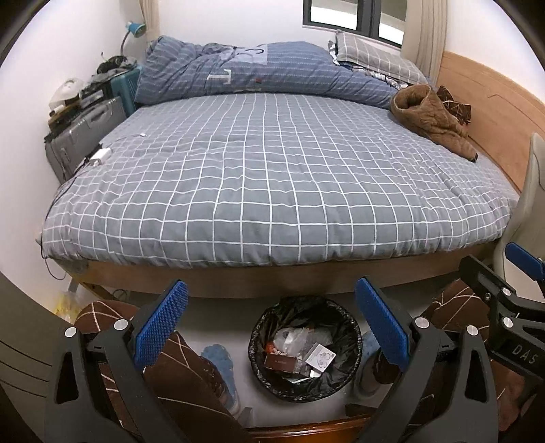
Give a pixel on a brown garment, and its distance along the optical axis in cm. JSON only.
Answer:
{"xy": [433, 119], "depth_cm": 62.7}

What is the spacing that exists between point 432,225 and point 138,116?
48.11 inches

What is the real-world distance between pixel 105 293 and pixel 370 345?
41.80 inches

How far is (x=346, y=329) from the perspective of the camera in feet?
1.593

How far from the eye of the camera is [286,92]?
97.0cm

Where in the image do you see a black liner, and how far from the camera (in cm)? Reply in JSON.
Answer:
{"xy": [347, 327], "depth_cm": 48.0}

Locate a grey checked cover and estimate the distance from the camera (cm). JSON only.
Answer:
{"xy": [273, 177], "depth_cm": 42.5}

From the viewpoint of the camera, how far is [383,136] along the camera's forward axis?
24.97 inches

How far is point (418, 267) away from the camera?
0.468 m

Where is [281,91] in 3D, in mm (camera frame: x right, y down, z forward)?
(56, -707, 962)

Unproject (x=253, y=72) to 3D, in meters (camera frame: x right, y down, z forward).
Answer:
(-0.084, -0.763, 0.856)

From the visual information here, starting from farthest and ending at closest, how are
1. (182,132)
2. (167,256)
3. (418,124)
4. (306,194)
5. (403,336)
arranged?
(418,124), (182,132), (306,194), (167,256), (403,336)

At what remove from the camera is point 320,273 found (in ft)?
1.437

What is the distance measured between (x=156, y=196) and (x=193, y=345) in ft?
1.867

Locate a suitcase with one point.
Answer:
(82, 136)

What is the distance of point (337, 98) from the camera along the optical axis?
97.1 centimetres

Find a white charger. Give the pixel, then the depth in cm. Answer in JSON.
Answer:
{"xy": [100, 155], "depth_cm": 48.3}

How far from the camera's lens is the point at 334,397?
0.515 metres

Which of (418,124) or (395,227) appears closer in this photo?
(395,227)

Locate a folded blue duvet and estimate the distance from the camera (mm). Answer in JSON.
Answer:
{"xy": [259, 72], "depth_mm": 854}

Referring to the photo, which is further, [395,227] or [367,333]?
[367,333]

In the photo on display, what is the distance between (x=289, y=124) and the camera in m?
0.642

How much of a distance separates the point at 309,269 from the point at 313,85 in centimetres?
96.1
